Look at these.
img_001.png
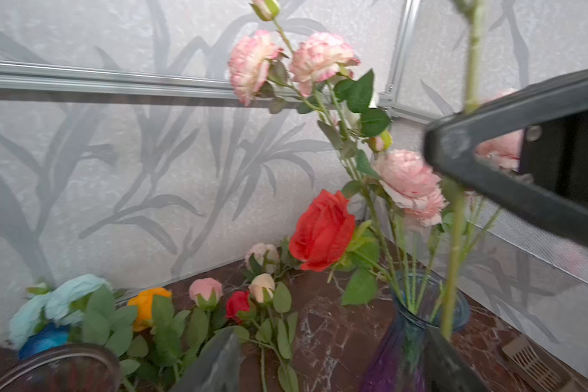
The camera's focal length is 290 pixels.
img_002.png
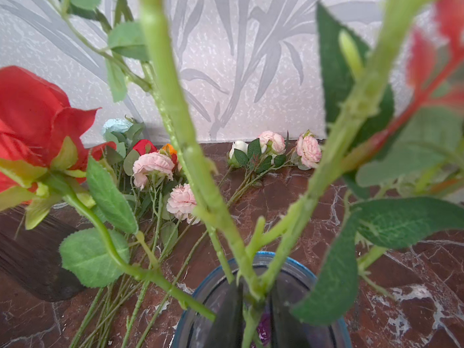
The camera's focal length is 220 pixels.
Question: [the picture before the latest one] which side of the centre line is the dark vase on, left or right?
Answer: right

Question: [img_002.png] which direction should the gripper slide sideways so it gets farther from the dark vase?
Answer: right

